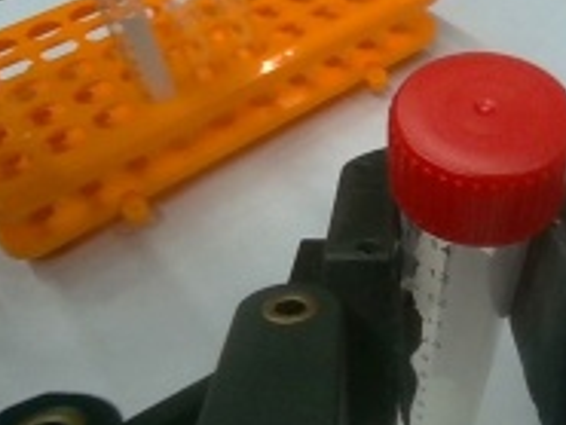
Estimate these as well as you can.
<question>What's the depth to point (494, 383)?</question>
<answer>About 0.233 m.</answer>
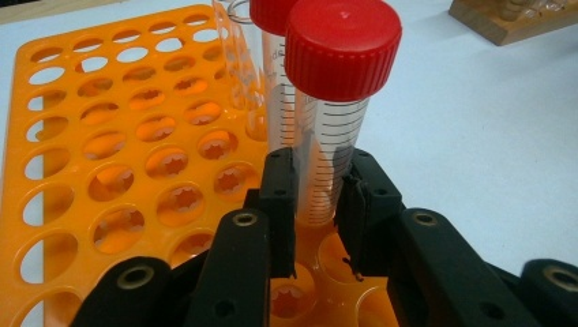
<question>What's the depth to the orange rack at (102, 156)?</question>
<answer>About 0.132 m.</answer>
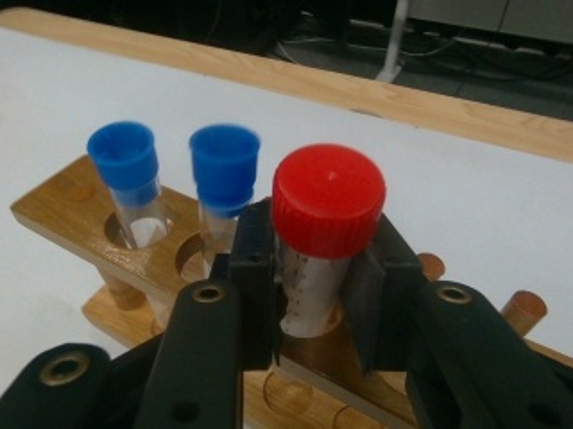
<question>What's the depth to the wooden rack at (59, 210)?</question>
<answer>About 0.127 m.</answer>
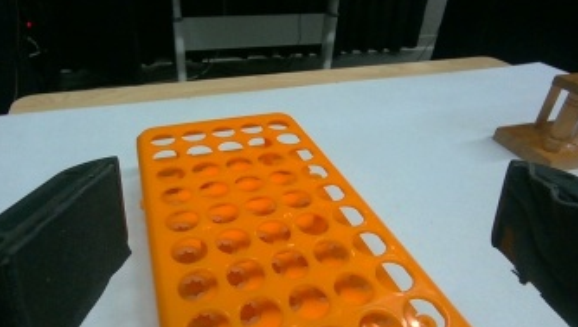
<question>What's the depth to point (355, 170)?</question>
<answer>About 0.343 m.</answer>
